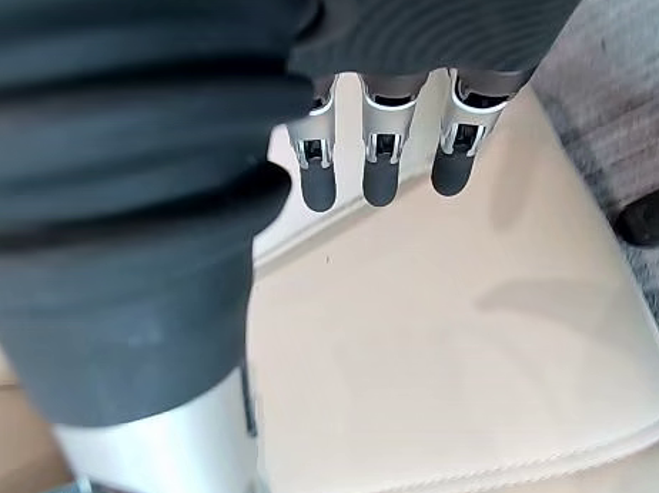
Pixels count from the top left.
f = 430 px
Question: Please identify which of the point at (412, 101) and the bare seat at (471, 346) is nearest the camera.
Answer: the point at (412, 101)

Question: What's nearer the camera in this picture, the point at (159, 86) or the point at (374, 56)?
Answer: the point at (159, 86)

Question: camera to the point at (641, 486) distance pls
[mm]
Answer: 223 mm

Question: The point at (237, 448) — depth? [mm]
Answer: 73 mm

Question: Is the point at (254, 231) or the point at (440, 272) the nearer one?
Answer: the point at (254, 231)

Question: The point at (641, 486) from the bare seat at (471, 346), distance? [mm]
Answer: 108 mm

